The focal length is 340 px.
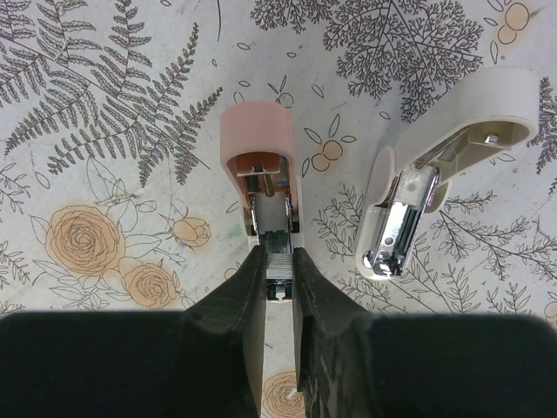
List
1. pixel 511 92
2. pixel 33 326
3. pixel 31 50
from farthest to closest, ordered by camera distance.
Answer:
pixel 31 50 → pixel 511 92 → pixel 33 326

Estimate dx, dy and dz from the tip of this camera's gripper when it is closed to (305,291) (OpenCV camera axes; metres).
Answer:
(0.007, 0.003, -0.056)

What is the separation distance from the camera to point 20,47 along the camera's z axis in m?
0.150

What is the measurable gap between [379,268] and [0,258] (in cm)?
19.6

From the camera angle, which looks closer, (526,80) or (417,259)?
(526,80)

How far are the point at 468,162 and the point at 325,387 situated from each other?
3.86 inches

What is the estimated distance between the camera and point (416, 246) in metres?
0.174

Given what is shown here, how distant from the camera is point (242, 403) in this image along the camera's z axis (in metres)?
0.073

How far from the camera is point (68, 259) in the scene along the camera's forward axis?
178 mm

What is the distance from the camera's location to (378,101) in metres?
0.155

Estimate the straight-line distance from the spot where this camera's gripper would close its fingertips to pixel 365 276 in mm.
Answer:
56

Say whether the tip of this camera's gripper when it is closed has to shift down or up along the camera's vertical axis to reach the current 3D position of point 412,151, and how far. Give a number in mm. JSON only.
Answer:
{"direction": "up", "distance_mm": 41}

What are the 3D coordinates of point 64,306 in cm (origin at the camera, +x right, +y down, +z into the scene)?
(-12.0, 5.1, 18.6)

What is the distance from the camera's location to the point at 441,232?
0.172 meters

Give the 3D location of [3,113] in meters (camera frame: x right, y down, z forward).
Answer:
(-0.131, -0.047, 0.158)

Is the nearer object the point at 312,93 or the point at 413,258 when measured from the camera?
the point at 312,93

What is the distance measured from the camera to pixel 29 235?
0.175m

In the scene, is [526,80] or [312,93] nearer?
[526,80]

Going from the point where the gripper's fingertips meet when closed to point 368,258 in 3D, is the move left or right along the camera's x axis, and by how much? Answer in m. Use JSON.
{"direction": "right", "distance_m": 0.043}

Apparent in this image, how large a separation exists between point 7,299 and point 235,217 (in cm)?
13.6

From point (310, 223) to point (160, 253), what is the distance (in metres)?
0.079

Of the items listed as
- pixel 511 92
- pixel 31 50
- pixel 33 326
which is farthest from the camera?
pixel 31 50

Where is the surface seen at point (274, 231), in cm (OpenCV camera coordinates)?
(-0.3, 0.8, 15.2)

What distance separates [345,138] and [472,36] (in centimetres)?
6.9

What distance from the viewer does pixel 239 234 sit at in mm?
174

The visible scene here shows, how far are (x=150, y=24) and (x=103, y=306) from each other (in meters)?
0.145

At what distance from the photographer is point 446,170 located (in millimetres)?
137
